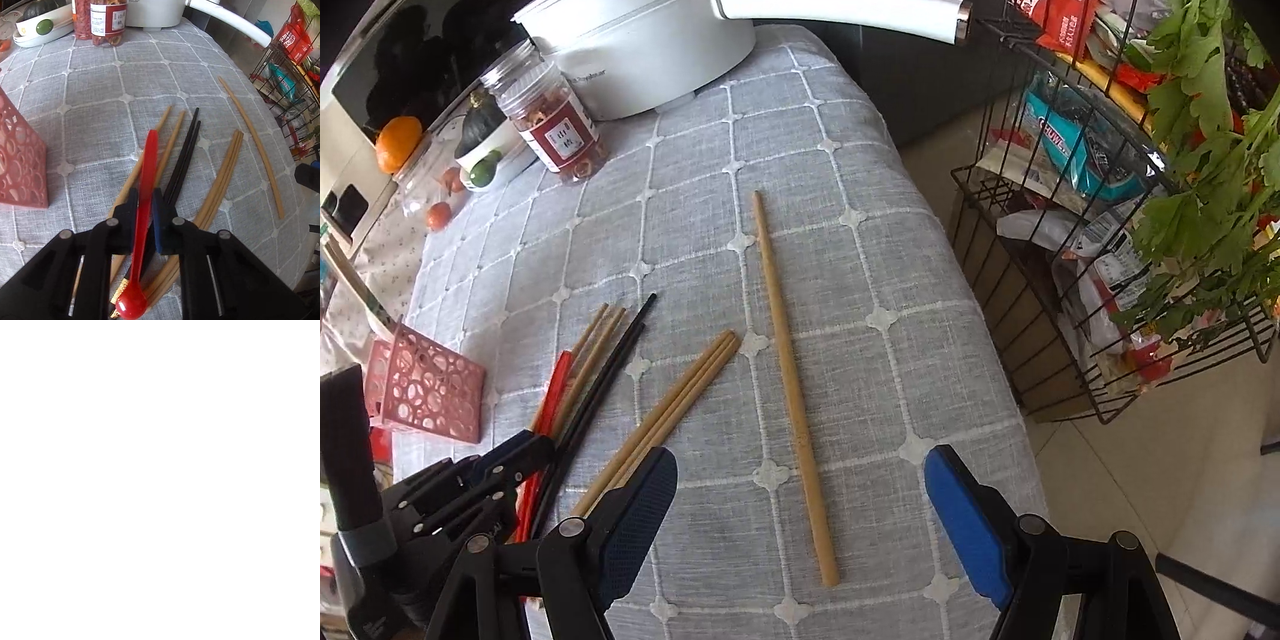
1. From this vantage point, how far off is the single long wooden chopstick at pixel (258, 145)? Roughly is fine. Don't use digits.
Eighteen centimetres
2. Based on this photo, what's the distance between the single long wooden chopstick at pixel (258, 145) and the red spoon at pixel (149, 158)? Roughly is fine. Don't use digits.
Sixteen centimetres
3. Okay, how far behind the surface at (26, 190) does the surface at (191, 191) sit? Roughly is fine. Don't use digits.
Seven centimetres
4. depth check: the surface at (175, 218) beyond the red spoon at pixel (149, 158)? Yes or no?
No
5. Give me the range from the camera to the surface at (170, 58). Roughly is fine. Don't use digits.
Twenty centimetres
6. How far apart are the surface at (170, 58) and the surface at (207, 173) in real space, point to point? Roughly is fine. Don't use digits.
Eighteen centimetres
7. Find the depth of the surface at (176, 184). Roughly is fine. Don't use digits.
Fourteen centimetres
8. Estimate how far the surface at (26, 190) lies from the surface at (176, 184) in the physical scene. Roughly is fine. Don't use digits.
Twelve centimetres
